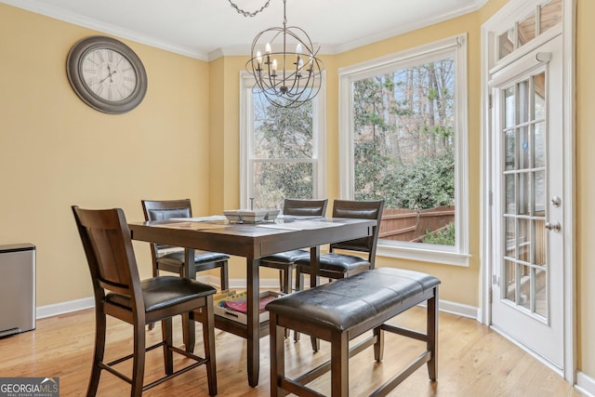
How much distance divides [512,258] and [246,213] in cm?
197

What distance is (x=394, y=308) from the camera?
177cm

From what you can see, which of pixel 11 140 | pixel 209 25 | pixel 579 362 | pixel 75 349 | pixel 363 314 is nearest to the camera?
pixel 363 314

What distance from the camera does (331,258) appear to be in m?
2.78

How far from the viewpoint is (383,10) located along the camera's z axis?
3227 millimetres

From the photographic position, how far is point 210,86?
4.40 m

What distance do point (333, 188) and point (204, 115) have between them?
1.77 meters

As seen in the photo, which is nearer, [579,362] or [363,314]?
[363,314]

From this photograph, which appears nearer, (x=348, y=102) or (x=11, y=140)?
(x=11, y=140)

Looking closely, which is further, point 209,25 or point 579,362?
point 209,25

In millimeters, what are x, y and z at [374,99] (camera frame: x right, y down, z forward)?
(802, -1040, 3848)

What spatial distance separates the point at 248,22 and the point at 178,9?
0.65m

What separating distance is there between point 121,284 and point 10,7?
279 centimetres

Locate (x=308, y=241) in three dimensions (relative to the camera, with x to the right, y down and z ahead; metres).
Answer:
(0.06, 0.23, 1.99)

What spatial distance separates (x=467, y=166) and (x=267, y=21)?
2.27 metres

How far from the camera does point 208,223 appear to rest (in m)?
2.33

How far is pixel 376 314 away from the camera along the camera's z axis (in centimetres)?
163

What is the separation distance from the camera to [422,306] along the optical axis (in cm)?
346

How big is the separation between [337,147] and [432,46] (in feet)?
4.34

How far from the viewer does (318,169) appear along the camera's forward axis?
408 centimetres

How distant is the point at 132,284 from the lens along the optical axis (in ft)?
5.38

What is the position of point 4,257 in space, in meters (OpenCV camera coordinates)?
(-2.18, 0.44, 2.74)

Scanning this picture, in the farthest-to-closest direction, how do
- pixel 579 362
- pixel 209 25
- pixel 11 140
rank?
pixel 209 25
pixel 11 140
pixel 579 362
